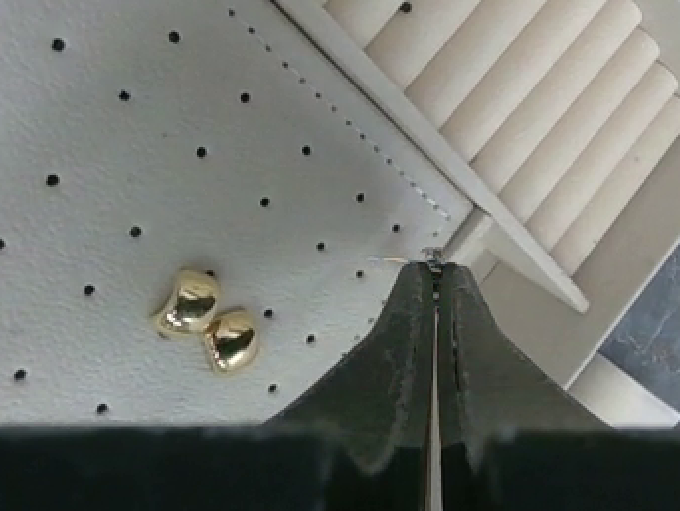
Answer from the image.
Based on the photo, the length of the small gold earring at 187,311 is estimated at 12 mm.
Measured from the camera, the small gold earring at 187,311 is 134 mm away.
